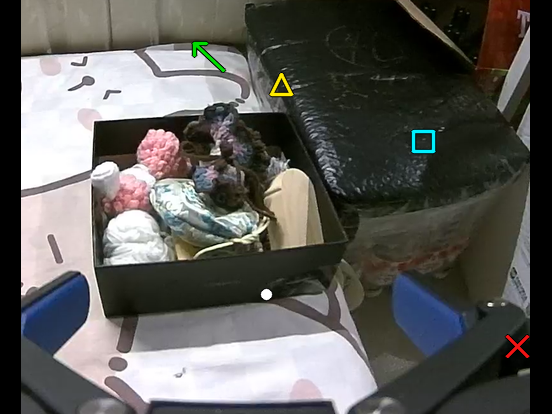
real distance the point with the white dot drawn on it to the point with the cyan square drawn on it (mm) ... 218
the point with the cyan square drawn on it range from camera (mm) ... 460
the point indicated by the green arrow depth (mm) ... 660
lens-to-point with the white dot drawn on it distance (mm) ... 398
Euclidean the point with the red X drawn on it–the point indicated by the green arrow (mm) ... 659
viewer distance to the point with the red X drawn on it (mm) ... 81
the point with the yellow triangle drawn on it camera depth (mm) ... 510
